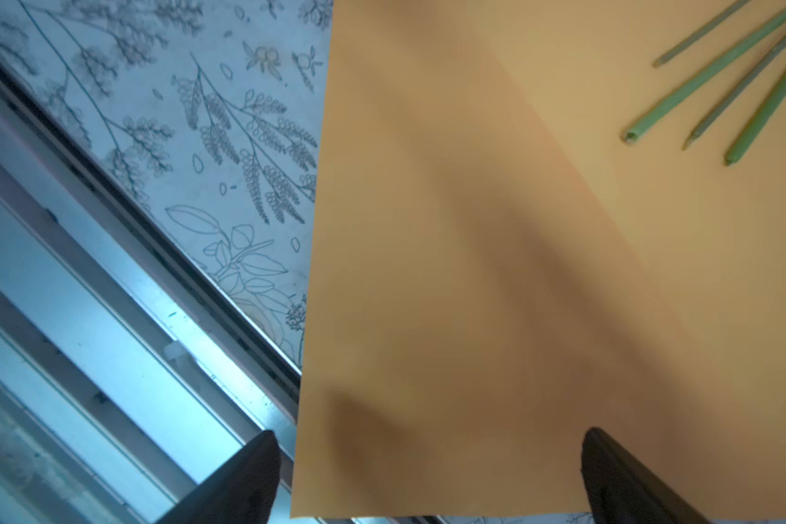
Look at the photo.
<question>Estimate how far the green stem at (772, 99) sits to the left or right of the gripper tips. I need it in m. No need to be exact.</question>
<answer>0.17 meters right</answer>
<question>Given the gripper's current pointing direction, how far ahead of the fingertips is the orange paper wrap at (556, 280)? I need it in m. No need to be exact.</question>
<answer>0.06 meters</answer>
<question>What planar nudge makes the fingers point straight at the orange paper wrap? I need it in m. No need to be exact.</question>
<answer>0.06 meters right, 0.02 meters up</answer>
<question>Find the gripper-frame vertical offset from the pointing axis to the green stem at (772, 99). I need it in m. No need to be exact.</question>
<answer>0.09 meters up</answer>
